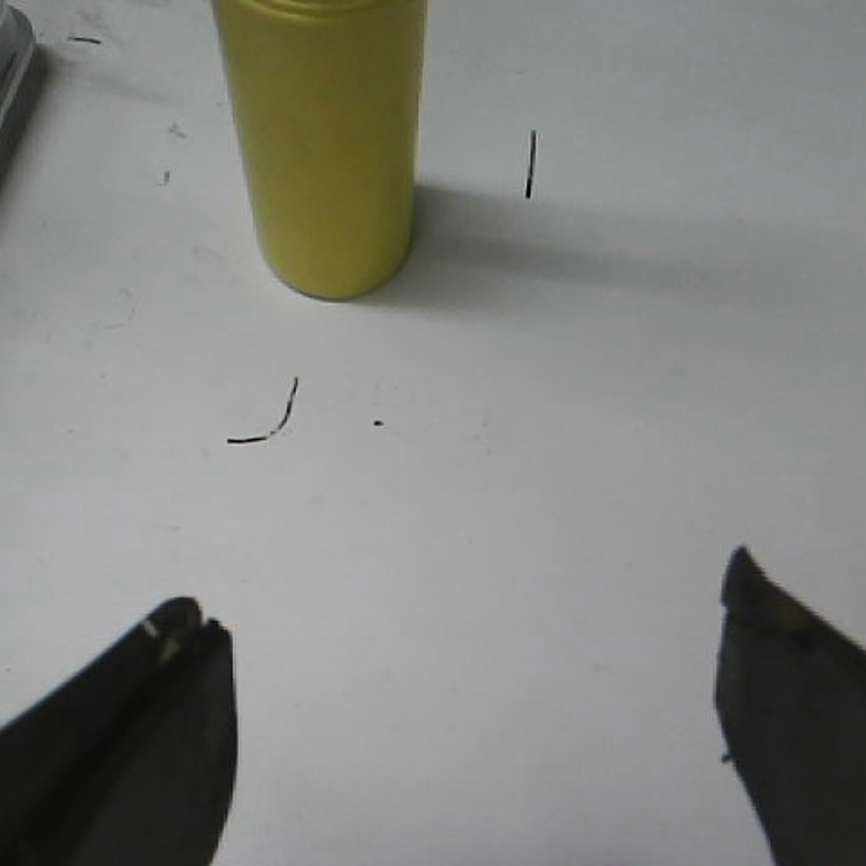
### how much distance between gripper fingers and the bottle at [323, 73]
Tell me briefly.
0.192 meters.

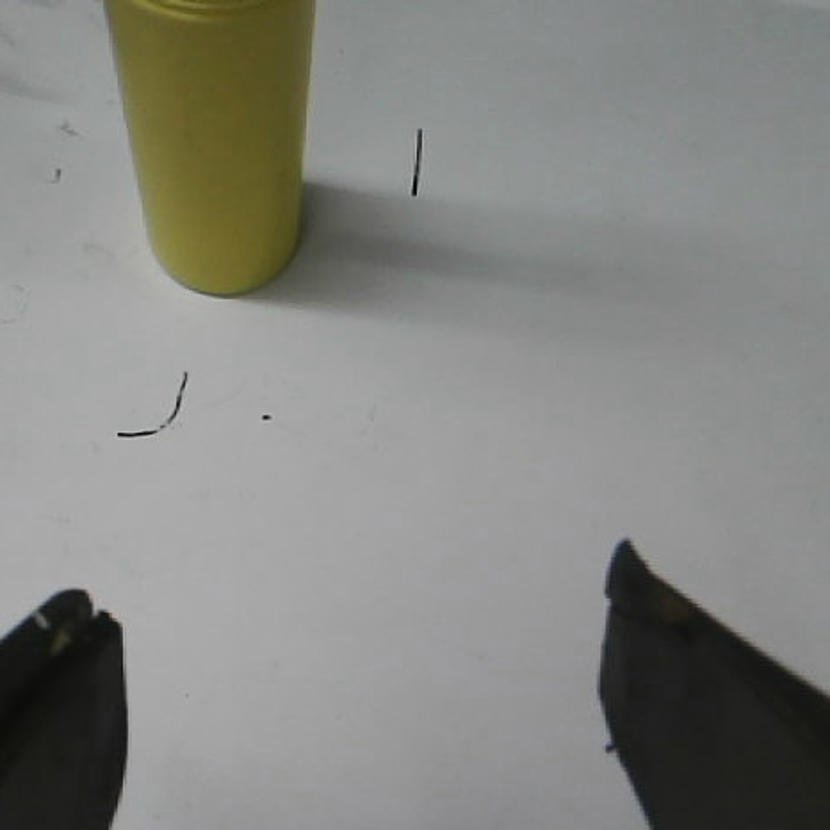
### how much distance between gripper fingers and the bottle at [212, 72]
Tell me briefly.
0.192 meters.

